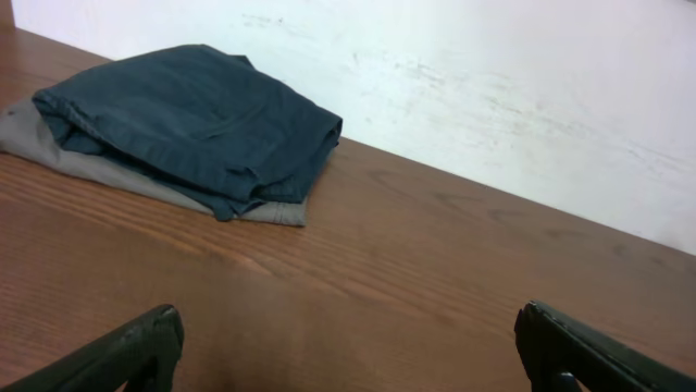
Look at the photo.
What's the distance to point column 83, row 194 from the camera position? Point column 83, row 194 sits about 32.0 cm away.
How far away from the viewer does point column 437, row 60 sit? 53.1 cm from the camera.
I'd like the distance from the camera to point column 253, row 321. The depth is 27.3 cm.
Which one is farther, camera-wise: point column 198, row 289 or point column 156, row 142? Point column 156, row 142 is further away.
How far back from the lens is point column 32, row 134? Its depth is about 32.4 cm.
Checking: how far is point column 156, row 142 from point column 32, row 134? Somewhere around 11.4 cm.
